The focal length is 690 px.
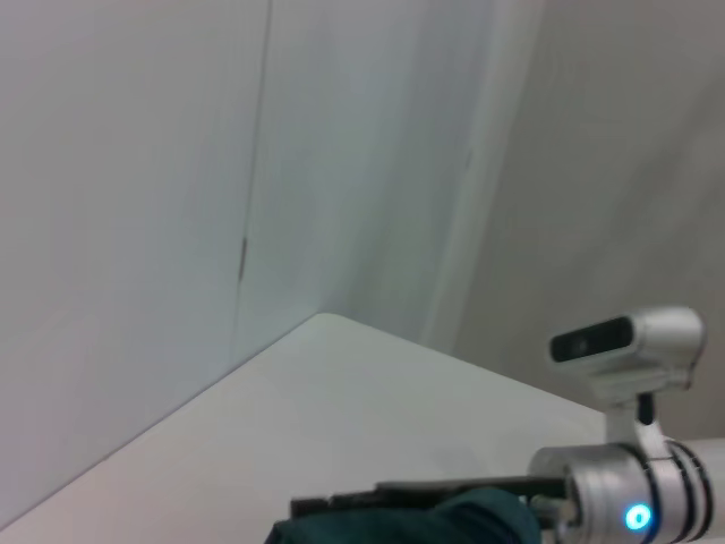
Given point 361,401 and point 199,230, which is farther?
point 361,401

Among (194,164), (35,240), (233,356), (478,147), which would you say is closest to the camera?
(35,240)

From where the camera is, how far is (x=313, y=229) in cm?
73.9

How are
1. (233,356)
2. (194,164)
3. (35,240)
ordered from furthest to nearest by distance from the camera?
(233,356) > (194,164) > (35,240)

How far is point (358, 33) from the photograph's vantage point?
0.671 meters

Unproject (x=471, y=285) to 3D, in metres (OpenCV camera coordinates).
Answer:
(0.251, 0.021, 1.488)

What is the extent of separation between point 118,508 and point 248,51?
34.8cm

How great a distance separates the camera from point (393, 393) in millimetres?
715

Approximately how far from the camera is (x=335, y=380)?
71.8cm

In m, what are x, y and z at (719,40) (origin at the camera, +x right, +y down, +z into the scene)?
(0.627, -0.405, 1.197)

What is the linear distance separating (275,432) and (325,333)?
21.0 centimetres

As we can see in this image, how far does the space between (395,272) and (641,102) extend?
0.593 meters

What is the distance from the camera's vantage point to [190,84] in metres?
0.473

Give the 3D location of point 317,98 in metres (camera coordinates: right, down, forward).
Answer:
(-0.035, -0.165, 0.644)

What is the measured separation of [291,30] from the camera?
1.847ft

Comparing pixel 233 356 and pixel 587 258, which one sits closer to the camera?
pixel 233 356

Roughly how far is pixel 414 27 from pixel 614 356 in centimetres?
51.0

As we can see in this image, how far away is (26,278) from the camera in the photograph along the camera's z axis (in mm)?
404

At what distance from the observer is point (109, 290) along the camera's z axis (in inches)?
18.66

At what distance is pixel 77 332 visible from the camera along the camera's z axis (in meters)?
0.462

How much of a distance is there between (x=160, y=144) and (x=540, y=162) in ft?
3.348

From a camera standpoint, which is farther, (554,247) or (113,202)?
(554,247)

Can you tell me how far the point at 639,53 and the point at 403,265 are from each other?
59.6cm
